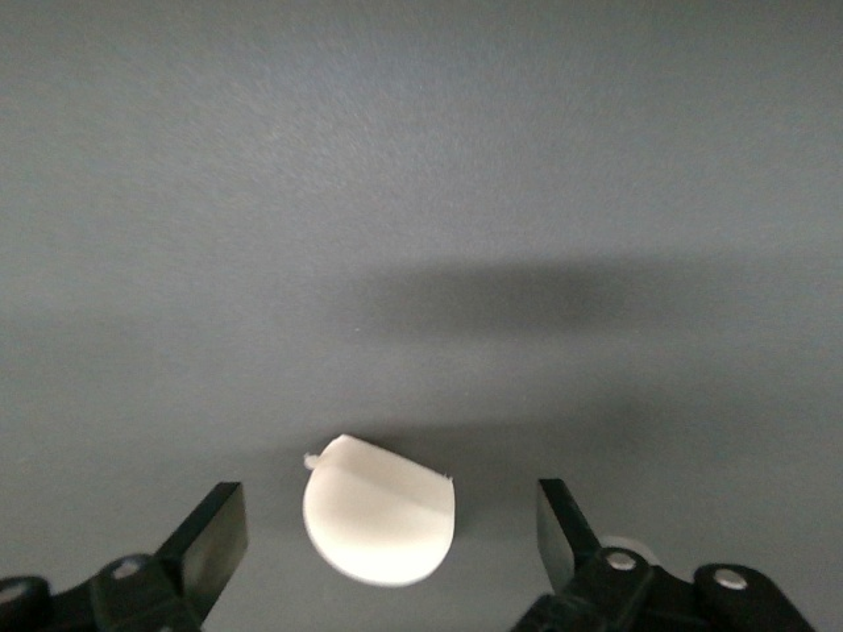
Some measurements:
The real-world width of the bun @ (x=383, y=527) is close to 6 centimeters.
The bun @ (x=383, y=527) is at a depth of 20 centimeters.
